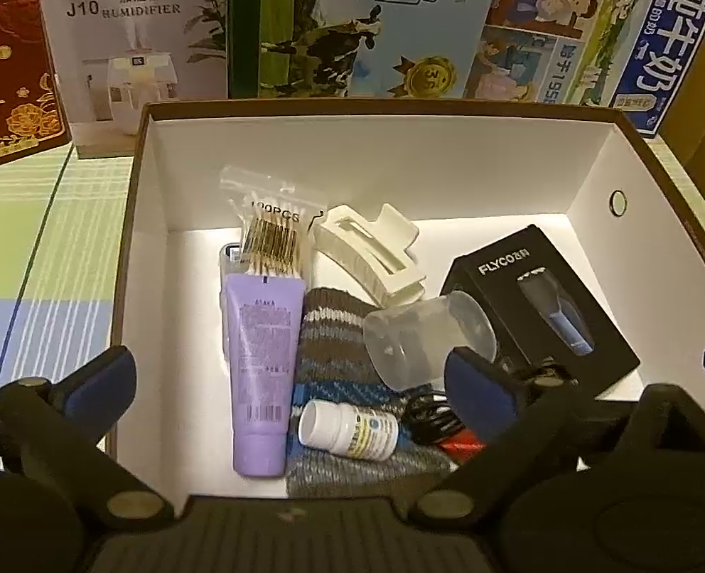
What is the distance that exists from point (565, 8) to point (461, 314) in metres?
0.303

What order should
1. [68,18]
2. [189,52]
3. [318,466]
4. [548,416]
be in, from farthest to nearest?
[189,52]
[68,18]
[318,466]
[548,416]

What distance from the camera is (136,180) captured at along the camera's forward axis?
0.822 feet

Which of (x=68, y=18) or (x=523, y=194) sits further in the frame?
(x=523, y=194)

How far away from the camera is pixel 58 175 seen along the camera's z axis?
38.4 cm

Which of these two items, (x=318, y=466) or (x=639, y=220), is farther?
(x=639, y=220)

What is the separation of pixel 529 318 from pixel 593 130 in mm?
157

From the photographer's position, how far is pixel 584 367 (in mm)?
304

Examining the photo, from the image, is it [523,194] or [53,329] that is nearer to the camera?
[53,329]

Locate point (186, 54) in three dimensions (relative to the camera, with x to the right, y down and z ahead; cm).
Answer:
(-11.8, -16.6, 34.2)

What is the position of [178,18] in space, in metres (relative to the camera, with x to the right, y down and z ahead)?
(-0.117, -0.182, 0.315)

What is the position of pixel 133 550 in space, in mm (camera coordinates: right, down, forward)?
(-24, 31, 52)

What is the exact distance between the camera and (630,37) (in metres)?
0.430

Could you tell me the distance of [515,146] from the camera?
0.359m

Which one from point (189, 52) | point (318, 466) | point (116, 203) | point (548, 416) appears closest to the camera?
point (548, 416)

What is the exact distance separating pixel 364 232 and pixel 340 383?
0.116m

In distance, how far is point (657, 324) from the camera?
1.101 feet

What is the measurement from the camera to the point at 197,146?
1.015ft

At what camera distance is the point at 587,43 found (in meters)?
0.437

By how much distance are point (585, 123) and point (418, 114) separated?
135mm

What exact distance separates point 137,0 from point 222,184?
0.141 meters

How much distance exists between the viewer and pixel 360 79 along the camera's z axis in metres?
0.397

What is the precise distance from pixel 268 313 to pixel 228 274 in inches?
1.76
